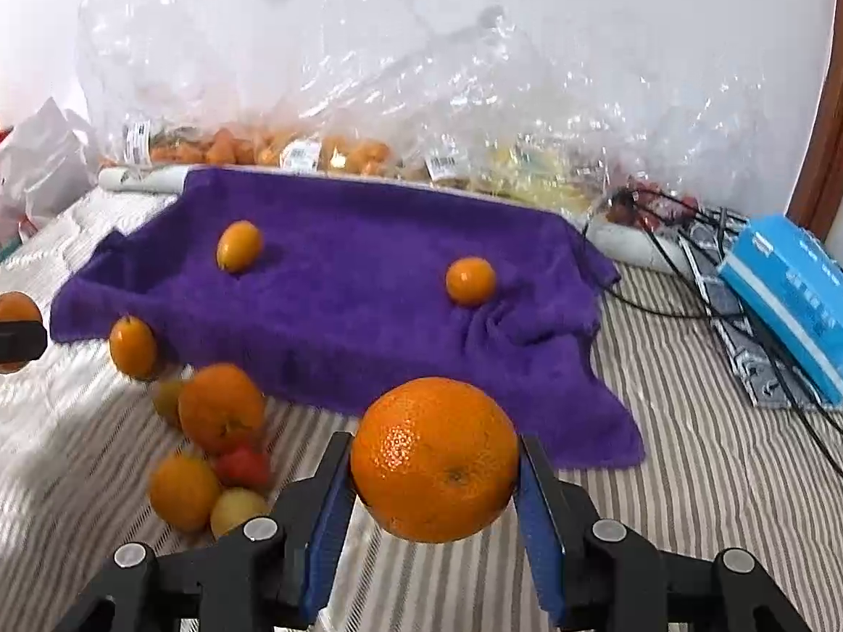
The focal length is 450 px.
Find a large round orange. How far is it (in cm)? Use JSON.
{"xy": [435, 448], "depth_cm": 9.7}
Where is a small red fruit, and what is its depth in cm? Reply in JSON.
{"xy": [238, 468], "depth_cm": 17.8}
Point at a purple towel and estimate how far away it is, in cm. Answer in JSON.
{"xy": [343, 312], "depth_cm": 28.6}
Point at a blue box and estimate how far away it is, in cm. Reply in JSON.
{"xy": [778, 269], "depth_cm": 26.1}
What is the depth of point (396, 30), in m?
0.415
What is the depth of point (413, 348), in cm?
26.3
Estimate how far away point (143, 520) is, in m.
0.165
